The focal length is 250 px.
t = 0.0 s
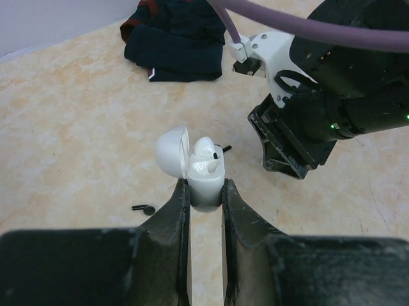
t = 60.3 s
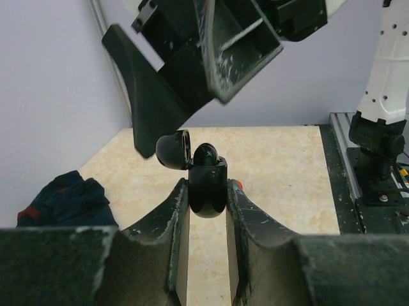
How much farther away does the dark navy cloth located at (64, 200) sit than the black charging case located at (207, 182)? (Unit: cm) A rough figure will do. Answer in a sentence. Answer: From the viewpoint, the dark navy cloth located at (64, 200) is farther than the black charging case located at (207, 182) by approximately 42 centimetres.
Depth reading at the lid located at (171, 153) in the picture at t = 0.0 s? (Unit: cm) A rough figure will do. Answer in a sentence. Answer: In camera coordinates, the lid located at (171, 153) in the picture at t = 0.0 s has a depth of 13 centimetres.
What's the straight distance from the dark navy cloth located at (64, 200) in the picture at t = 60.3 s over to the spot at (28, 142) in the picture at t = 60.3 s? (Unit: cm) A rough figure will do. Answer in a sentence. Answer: The dark navy cloth located at (64, 200) in the picture at t = 60.3 s and the spot at (28, 142) in the picture at t = 60.3 s are 20 centimetres apart.
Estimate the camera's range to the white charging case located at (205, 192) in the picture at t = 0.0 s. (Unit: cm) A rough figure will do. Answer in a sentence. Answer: Seen from the camera, the white charging case located at (205, 192) in the picture at t = 0.0 s lies at a depth of 13 centimetres.
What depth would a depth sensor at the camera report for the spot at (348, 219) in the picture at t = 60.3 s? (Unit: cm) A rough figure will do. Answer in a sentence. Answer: The spot at (348, 219) in the picture at t = 60.3 s lies at roughly 47 centimetres from the camera.
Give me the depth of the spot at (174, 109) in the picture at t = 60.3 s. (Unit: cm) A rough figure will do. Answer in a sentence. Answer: The depth of the spot at (174, 109) in the picture at t = 60.3 s is 21 centimetres.
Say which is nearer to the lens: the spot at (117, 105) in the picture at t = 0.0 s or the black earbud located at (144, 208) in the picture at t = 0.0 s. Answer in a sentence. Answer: Of the two, the spot at (117, 105) in the picture at t = 0.0 s and the black earbud located at (144, 208) in the picture at t = 0.0 s, the one nearest the camera is the black earbud located at (144, 208) in the picture at t = 0.0 s.
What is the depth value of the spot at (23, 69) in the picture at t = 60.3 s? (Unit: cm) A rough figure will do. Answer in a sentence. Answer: The spot at (23, 69) in the picture at t = 60.3 s has a depth from the camera of 59 centimetres.
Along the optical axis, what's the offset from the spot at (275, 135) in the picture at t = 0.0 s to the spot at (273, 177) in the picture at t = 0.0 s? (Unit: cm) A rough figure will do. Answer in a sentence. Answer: The offset in depth of the spot at (273, 177) in the picture at t = 0.0 s relative to the spot at (275, 135) in the picture at t = 0.0 s is 10 centimetres.
